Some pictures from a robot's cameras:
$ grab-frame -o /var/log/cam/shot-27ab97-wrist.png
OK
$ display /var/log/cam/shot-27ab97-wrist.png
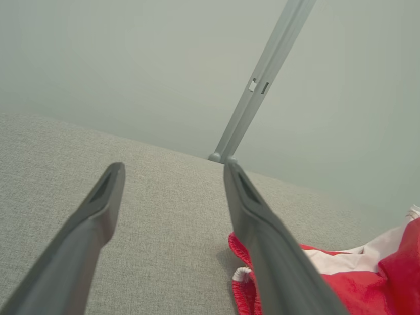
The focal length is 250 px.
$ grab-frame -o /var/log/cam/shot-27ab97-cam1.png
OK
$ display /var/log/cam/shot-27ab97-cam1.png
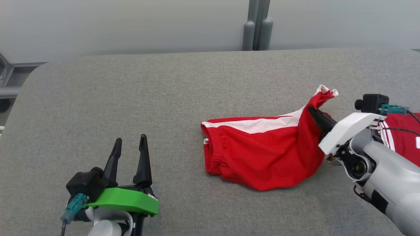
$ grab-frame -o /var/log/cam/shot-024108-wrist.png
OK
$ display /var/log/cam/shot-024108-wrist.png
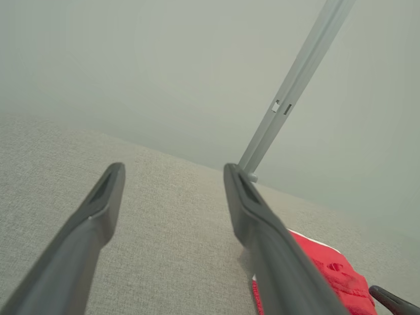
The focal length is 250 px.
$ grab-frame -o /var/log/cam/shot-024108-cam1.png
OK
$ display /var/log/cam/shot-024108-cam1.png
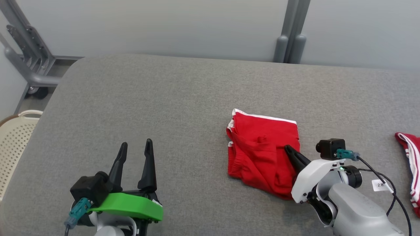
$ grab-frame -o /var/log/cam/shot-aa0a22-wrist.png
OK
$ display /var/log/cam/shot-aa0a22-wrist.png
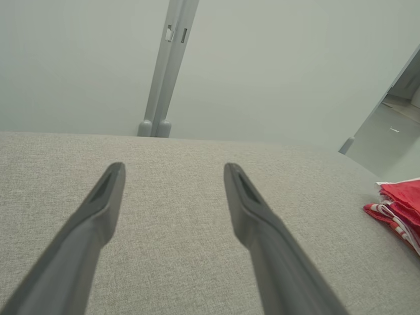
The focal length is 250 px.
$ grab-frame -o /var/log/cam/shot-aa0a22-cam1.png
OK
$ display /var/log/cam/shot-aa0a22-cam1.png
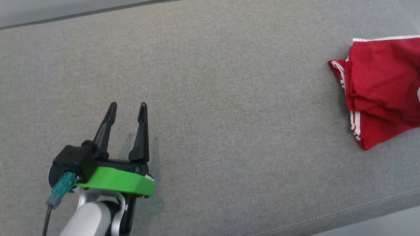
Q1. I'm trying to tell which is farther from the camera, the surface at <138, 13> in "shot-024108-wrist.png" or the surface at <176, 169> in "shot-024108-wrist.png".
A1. The surface at <138, 13> in "shot-024108-wrist.png"

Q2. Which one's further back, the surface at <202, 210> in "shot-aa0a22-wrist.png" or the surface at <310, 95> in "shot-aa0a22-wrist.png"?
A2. The surface at <310, 95> in "shot-aa0a22-wrist.png"

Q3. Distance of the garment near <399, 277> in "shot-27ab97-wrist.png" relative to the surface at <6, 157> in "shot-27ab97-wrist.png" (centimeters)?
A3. 48.2 cm

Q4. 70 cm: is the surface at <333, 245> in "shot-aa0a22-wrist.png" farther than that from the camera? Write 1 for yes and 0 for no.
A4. 0

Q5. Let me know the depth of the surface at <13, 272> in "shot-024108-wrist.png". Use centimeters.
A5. 18.9 cm

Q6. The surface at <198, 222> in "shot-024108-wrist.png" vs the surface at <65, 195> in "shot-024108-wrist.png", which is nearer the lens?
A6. The surface at <65, 195> in "shot-024108-wrist.png"

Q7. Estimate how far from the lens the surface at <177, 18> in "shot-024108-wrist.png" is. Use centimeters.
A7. 64.9 cm

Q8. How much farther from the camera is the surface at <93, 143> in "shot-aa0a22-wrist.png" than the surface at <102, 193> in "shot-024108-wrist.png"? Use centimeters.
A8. 24.6 cm

